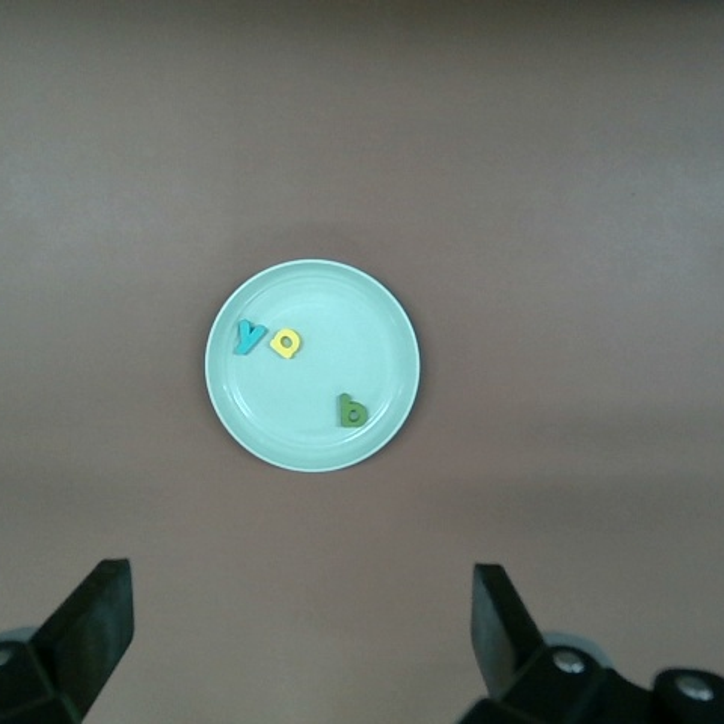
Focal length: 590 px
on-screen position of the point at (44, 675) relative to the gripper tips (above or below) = below
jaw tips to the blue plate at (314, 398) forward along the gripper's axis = 16 in
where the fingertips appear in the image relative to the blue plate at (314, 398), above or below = below
